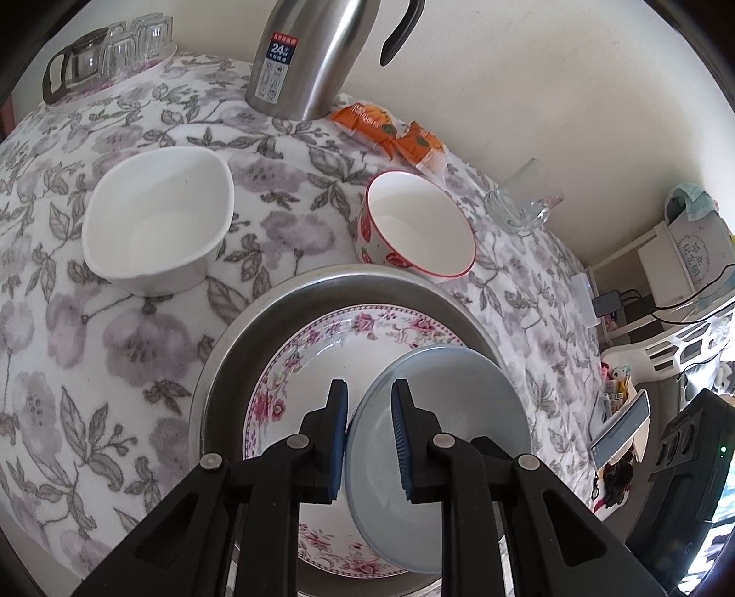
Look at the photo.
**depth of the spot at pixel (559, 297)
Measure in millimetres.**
429 mm

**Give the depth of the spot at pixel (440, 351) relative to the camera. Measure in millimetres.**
127 mm

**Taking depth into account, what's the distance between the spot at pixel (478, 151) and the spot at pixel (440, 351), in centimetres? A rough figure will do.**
50 cm

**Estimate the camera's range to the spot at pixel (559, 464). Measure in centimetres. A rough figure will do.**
30 cm

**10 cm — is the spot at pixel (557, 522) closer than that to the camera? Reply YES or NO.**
YES

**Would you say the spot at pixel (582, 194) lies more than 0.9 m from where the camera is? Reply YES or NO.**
NO

